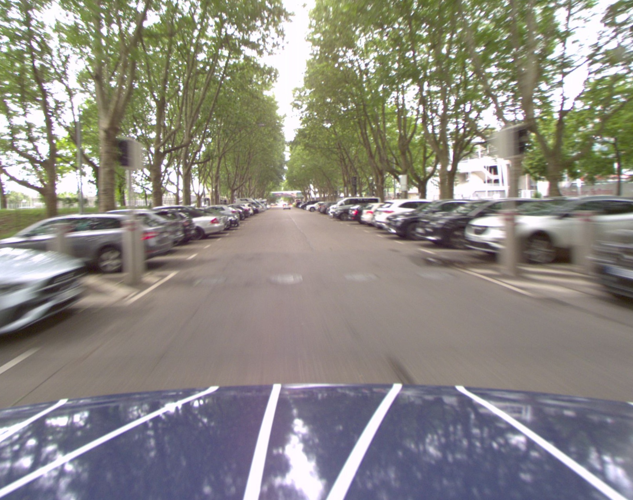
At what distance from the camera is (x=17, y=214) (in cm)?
2448

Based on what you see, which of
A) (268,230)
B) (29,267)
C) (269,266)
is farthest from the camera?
(268,230)

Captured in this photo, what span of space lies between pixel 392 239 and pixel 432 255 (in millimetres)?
3050

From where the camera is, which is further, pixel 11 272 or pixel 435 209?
pixel 435 209

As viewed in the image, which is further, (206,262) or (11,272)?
(206,262)

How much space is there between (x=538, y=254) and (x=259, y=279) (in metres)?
6.40

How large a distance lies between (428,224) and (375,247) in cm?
227

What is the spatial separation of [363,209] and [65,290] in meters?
19.4

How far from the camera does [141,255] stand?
22.4 ft

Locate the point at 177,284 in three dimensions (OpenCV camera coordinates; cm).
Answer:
(-297, 73, 741)

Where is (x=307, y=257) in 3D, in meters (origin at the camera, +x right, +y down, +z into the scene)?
(-0.27, 0.16, 8.95)

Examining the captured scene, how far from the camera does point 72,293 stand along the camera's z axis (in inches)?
191

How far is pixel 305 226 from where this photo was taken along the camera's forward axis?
1759 centimetres

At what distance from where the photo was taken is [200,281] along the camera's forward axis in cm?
777

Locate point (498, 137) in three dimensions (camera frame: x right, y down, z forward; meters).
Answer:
(3.69, -2.34, 7.53)

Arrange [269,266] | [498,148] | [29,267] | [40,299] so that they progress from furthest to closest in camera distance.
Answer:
[269,266] → [498,148] → [29,267] → [40,299]

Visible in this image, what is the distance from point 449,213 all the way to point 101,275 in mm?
9767

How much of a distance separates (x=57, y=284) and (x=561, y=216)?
10036mm

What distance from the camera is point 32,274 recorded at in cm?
434

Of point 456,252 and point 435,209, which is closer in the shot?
point 456,252

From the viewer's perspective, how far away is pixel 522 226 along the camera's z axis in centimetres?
870

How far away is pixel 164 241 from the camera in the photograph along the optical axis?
890 cm

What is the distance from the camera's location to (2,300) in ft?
12.7
